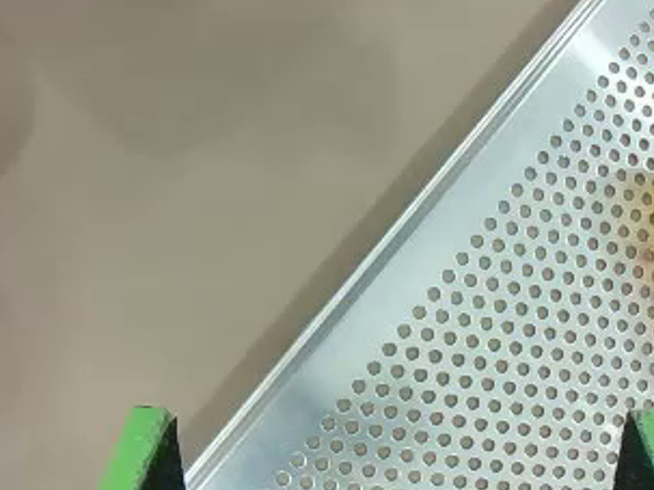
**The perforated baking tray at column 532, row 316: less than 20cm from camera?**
nope

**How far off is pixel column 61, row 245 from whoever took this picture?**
I'd say 25.8cm.

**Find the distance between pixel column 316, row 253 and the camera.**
Pixel column 316, row 253 sits about 26.6cm away.

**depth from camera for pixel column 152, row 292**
It's about 26.0cm away.

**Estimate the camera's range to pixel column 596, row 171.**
That's 27.7cm.

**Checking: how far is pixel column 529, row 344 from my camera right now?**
Close to 26.9cm.

